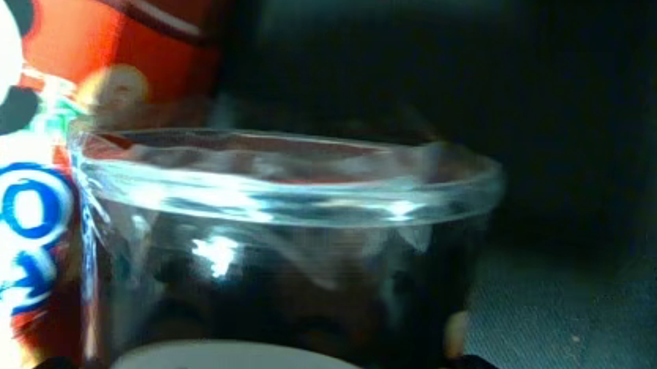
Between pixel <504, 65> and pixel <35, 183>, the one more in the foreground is pixel <35, 183>.
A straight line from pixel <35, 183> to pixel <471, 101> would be 101 millimeters long.
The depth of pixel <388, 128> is 132 millimeters.
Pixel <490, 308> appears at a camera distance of 134 millimeters.
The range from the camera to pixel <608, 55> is 130 millimeters.
